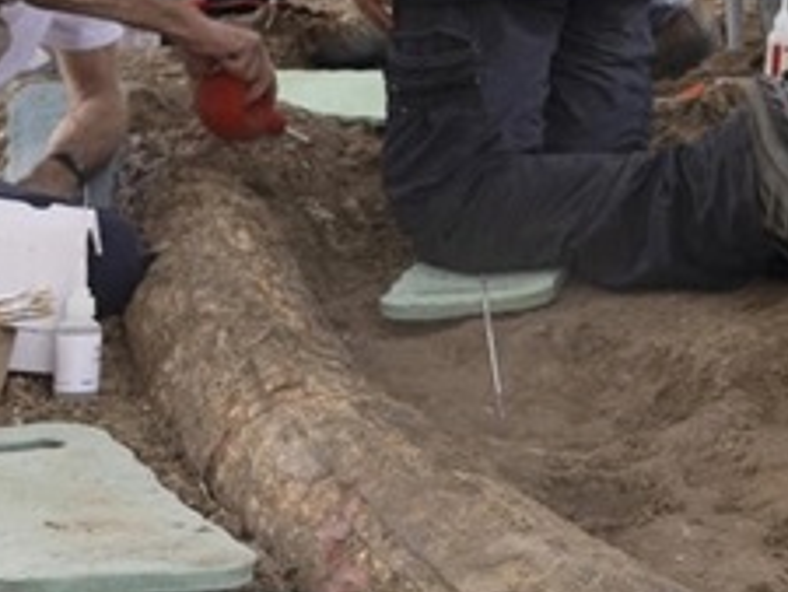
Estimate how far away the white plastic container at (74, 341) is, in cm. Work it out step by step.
Endpoints: (80, 285), (76, 397)
Real span ≈ 15.1 cm
Span in the image = √((80 − 76)² + (397 − 285)²) = 112 px
Focal length ≈ 2410 px
Distance = focal length × real span ÷ span in the image = 2410 × 15.1 ÷ 112 = 324.9 cm
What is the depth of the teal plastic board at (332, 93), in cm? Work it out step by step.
Endpoints: (277, 94), (386, 98)
Real span ≈ 21.7 cm
Span in the image = √((386 − 277)² + (98 − 94)²) = 109 px
Distance = focal length × real span ÷ span in the image = 2410 × 21.7 ÷ 109 = 479.8 cm
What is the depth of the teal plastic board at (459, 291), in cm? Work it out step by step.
Endpoints: (381, 294), (557, 293)
Real span ≈ 26.5 cm
Span in the image = √((557 − 381)² + (294 − 293)²) = 176 px
Distance = focal length × real span ÷ span in the image = 2410 × 26.5 ÷ 176 = 362.9 cm
